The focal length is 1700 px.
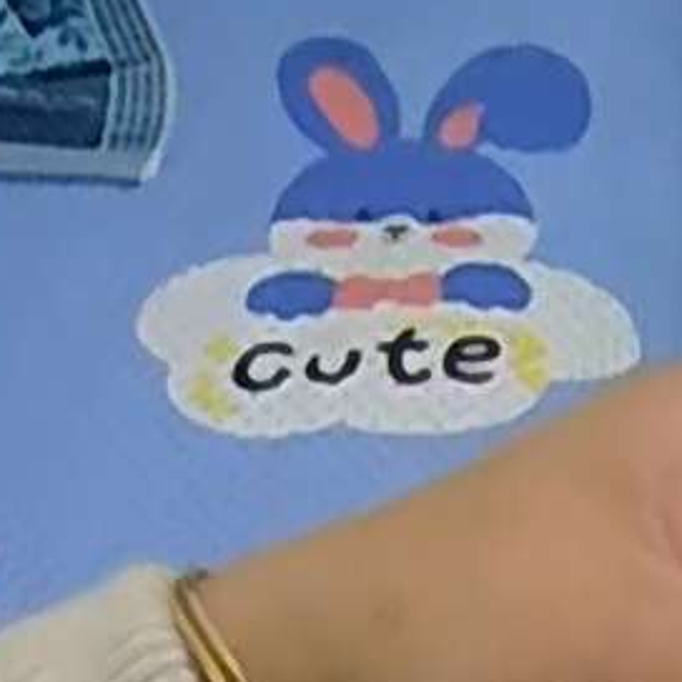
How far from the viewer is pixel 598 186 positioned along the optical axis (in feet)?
3.065

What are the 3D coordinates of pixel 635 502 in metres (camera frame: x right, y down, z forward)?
(0.045, 0.025, 0.259)

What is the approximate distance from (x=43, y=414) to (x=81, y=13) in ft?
0.802

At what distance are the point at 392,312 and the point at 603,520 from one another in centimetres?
60.8

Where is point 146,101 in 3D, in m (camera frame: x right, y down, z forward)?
(-0.110, -0.135, 0.985)

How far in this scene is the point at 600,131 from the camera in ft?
3.134

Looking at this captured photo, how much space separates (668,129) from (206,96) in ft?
0.864

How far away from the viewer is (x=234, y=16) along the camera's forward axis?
1.011 metres

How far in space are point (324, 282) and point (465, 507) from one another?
1.985ft

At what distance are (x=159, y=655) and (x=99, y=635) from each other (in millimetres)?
13

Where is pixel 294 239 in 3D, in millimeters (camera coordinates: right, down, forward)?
(-24, -53, 905)

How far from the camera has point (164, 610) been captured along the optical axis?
28.4 centimetres

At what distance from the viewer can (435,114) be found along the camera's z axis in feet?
3.219

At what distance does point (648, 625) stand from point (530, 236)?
0.670m

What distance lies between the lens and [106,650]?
0.282m

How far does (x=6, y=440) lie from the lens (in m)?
1.088

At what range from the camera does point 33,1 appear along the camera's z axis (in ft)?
3.448

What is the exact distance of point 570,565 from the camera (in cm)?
25.4
